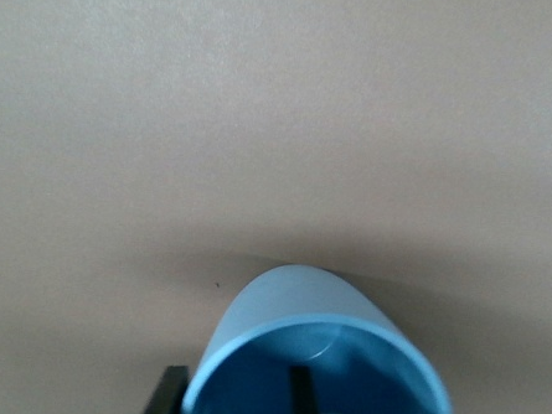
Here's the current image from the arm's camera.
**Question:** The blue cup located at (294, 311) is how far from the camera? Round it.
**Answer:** about 0.14 m

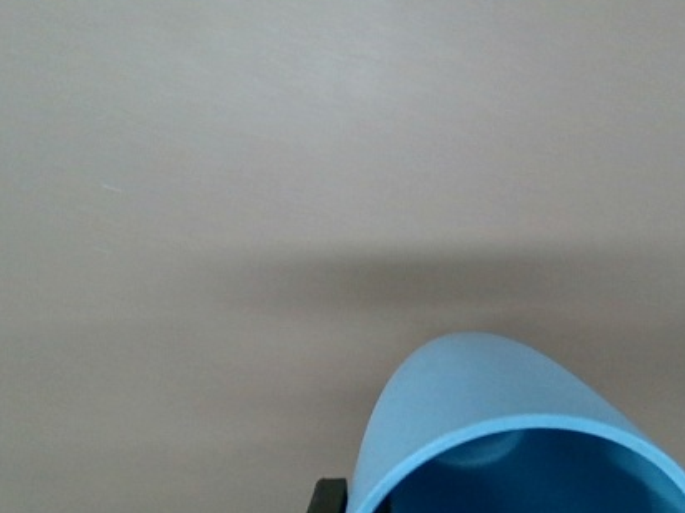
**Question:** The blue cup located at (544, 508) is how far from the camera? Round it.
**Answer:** about 0.20 m

